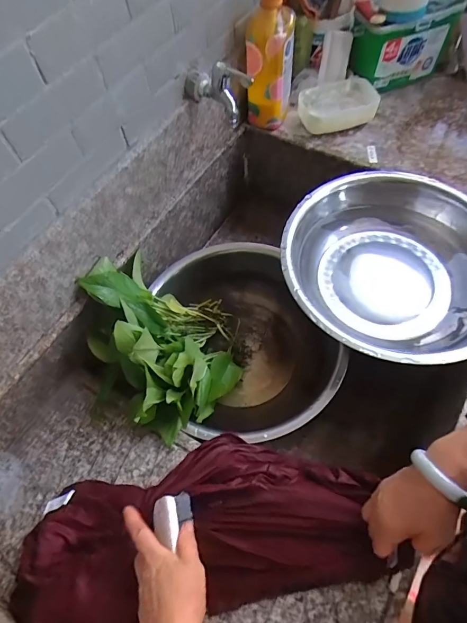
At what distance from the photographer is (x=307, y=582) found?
0.43 metres

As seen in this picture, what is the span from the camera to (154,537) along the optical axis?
16.81 inches

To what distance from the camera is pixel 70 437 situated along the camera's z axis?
621 millimetres

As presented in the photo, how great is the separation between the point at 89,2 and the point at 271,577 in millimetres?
690

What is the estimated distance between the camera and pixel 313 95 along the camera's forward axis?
2.448 ft

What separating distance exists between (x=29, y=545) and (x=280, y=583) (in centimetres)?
33.4

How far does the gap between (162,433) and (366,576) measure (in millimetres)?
318

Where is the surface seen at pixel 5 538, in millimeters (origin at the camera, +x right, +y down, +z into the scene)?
(-336, 335, 556)

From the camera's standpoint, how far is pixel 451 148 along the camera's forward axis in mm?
720

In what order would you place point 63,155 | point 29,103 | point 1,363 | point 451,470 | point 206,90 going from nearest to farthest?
point 451,470 → point 29,103 → point 63,155 → point 1,363 → point 206,90

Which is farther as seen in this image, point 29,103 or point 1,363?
point 1,363

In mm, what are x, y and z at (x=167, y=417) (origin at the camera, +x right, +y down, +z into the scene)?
(-104, 166, 591)

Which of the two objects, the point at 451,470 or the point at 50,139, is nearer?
the point at 451,470

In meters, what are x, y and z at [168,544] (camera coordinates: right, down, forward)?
(-0.073, 0.262, 0.425)

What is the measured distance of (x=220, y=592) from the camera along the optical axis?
1.469 feet

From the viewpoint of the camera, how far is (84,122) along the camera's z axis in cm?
48.6

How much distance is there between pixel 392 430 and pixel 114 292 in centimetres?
50.9

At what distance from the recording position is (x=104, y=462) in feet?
1.91

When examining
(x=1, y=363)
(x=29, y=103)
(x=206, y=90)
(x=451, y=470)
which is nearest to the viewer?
(x=451, y=470)

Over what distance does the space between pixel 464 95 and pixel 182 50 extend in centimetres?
60.4

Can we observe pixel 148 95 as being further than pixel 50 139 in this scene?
Yes

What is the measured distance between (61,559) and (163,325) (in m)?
0.34

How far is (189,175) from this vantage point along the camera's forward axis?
705 mm
